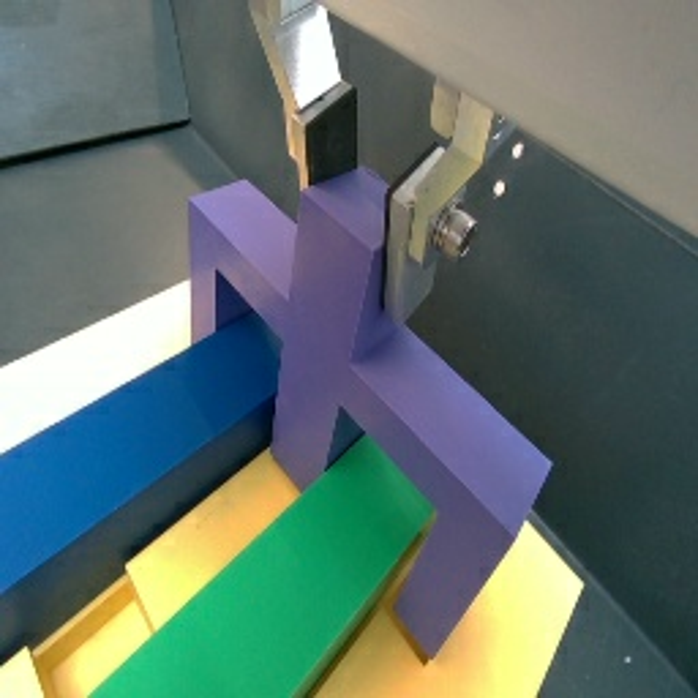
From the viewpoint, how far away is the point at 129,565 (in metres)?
0.16

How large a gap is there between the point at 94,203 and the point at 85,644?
0.926 ft

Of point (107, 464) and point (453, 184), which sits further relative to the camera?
point (107, 464)

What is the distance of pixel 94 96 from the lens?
1.300ft

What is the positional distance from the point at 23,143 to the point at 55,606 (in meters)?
0.34

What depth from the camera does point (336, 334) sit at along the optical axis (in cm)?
14.0

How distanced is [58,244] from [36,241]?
0.01 metres

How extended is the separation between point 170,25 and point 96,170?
152 mm

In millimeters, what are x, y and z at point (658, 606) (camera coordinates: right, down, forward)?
(179, 110, 239)

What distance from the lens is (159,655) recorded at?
0.401 ft

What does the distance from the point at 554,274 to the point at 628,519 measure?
0.375 ft

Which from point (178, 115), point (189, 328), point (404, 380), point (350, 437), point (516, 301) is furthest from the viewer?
point (178, 115)

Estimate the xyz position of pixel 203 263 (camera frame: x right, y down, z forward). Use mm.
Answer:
(-60, -28, 184)

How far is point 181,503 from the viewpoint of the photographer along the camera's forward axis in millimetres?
174

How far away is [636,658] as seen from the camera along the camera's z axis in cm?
23.7

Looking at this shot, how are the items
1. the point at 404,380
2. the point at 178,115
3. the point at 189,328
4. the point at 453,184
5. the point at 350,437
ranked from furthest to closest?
the point at 178,115, the point at 189,328, the point at 350,437, the point at 404,380, the point at 453,184

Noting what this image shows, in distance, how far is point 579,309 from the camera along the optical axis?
0.25 m

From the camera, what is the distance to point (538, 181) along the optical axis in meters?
0.25

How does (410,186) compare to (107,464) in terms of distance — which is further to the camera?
(107,464)

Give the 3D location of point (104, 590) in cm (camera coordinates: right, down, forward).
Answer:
(-9.2, 7.1, 16.4)

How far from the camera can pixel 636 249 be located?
0.738ft

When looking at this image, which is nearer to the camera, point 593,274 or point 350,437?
point 350,437

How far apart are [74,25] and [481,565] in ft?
1.56
